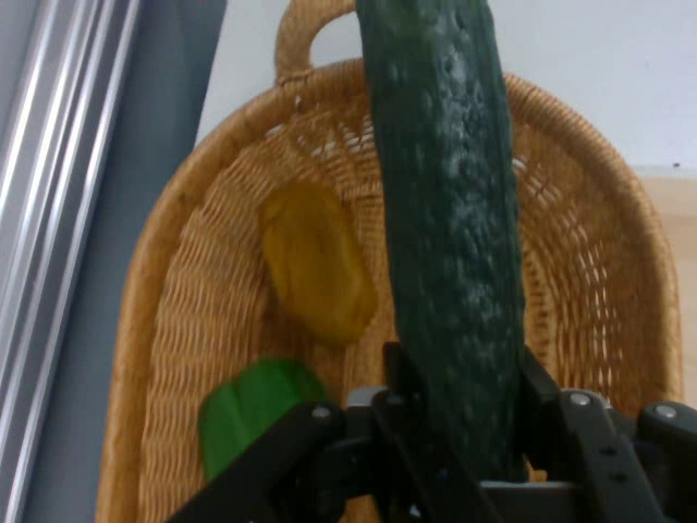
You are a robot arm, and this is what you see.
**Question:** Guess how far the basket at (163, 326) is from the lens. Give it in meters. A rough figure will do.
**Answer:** About 0.36 m.

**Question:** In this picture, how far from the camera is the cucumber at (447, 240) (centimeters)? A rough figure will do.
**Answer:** About 14 cm.

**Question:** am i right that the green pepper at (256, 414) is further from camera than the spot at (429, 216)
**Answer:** Yep.

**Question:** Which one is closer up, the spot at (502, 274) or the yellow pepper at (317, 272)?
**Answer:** The spot at (502, 274).

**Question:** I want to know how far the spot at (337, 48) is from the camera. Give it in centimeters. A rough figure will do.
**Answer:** About 42 cm.

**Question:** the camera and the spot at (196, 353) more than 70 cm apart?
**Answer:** Nope.

